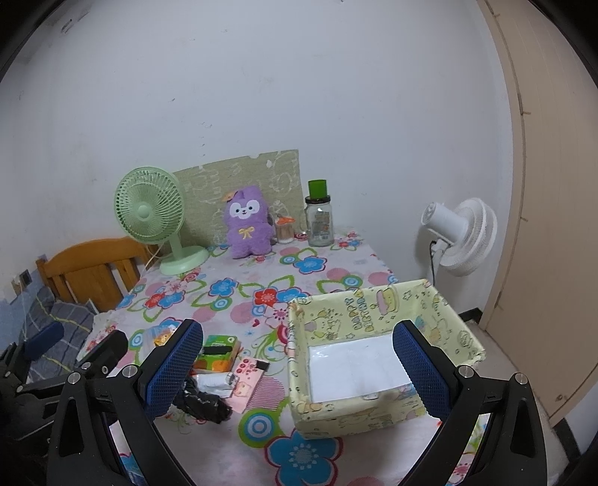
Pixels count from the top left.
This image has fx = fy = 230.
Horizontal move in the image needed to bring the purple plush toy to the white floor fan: right.
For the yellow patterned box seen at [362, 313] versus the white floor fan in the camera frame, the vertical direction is down.
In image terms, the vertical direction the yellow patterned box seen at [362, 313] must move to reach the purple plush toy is up.
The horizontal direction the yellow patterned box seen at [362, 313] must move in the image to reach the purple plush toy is left.
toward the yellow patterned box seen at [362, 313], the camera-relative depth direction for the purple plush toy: closer
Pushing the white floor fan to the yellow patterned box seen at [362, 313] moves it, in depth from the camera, closer
